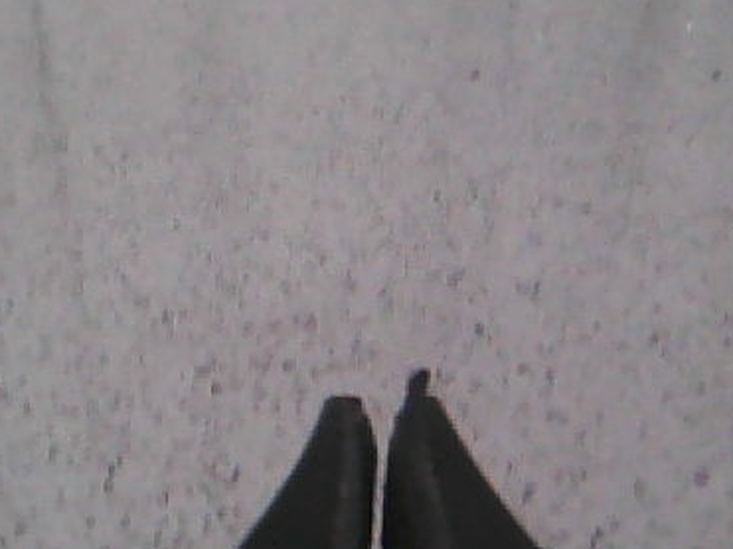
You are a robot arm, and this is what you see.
**Question:** the depth at pixel (479, 222) (inches)?
**Answer:** 11.3

**Question:** checking depth order, pixel (585, 482) or pixel (479, 526) nearer the camera?
**Answer:** pixel (479, 526)

**Question:** In this image, which is closer: pixel (455, 111) or pixel (710, 532)?
**Answer:** pixel (710, 532)

